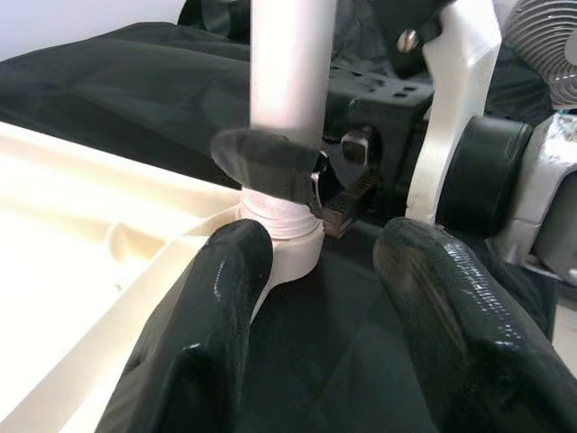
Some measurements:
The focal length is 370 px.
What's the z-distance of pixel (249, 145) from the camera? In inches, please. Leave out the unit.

5.9

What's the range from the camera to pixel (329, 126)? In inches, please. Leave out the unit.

6.4

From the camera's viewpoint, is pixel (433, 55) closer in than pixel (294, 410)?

Yes

